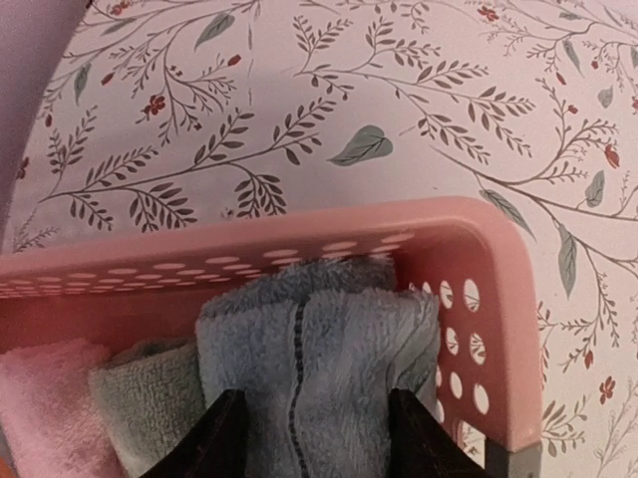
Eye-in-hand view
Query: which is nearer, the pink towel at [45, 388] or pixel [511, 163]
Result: The pink towel at [45, 388].
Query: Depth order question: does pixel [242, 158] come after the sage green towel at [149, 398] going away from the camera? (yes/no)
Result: Yes.
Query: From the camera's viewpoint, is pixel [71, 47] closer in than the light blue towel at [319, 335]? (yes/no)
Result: No.
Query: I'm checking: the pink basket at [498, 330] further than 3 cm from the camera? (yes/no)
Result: Yes.
